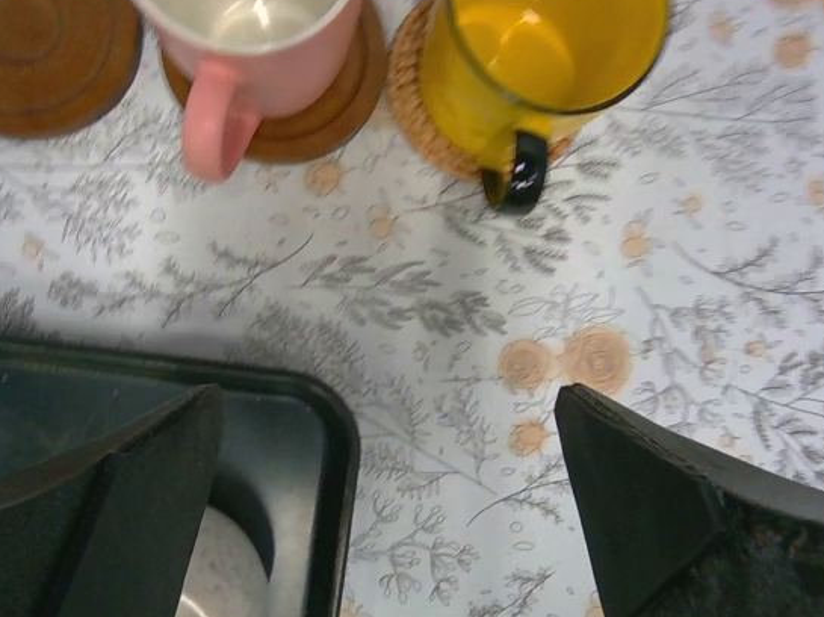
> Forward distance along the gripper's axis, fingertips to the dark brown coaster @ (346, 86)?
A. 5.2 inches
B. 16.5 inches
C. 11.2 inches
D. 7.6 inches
D
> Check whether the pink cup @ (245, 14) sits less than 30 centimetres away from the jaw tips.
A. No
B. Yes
B
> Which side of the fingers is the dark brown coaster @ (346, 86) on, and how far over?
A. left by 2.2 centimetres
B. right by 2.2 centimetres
A
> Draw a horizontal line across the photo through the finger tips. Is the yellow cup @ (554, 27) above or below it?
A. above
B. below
A
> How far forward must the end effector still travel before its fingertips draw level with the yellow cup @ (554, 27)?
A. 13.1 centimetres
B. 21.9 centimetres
B
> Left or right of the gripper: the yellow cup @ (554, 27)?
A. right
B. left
A
